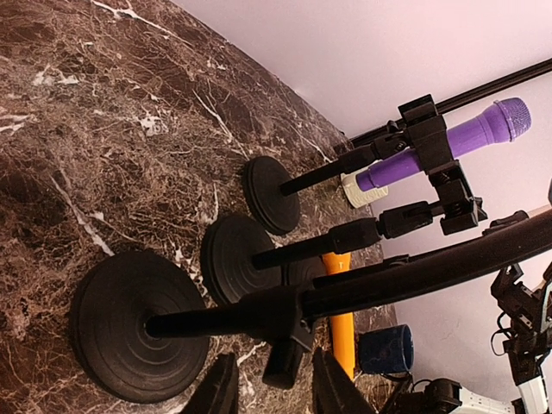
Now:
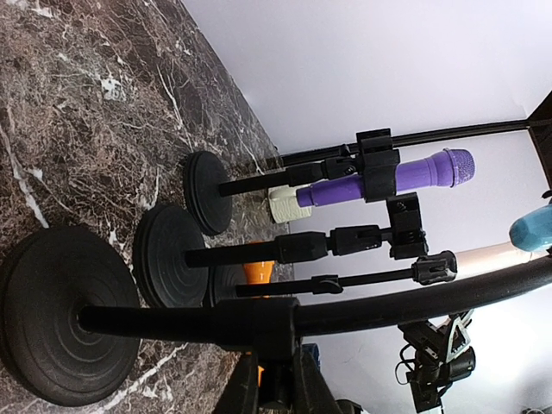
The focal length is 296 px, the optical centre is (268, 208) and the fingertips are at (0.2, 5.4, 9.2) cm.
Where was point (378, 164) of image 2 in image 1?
[424, 134]
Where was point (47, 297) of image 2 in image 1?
[115, 314]
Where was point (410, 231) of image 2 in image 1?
[456, 203]
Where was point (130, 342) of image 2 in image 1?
[196, 343]
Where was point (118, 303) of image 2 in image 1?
[181, 309]
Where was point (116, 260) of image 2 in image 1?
[181, 274]
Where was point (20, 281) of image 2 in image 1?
[89, 304]
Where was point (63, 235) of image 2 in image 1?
[128, 261]
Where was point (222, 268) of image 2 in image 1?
[295, 265]
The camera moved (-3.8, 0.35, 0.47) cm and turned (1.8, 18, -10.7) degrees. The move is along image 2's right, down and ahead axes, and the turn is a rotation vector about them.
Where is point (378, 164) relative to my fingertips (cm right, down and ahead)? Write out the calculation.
Match in image 1: (424, 134)
Lens distortion: too large to triangulate
Estimated depth ≈ 29.5 cm
Right of the camera ≈ 11.5 cm
Down from the camera ≈ -4.6 cm
From the fingertips = (right, down, depth) − fingertips = (11.5, -4.6, 29.5) − (0.2, 5.4, 9.2) = (11.3, -10.0, 20.3) cm
Between the fingers? no
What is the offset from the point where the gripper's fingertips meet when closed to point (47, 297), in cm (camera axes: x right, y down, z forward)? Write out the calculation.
Match in image 1: (115, 314)
Lens distortion: too large to triangulate
Estimated depth ≈ 12.4 cm
Right of the camera ≈ -11.9 cm
Down from the camera ≈ 4.9 cm
From the fingertips = (right, down, depth) − fingertips = (-11.9, 4.9, 12.4) − (0.2, 5.4, 9.2) = (-12.1, -0.5, 3.2) cm
Between the fingers? no
